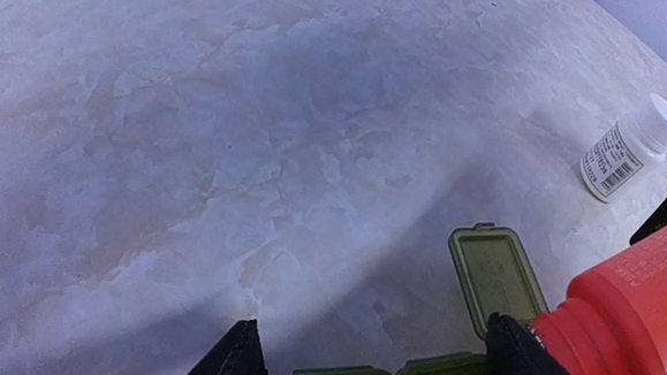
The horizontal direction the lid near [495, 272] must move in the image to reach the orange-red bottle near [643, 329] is right.
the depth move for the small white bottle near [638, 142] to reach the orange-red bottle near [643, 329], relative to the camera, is closer
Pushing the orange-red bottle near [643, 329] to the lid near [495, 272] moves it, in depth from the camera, farther
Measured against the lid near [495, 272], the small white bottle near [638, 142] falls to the right in the image.
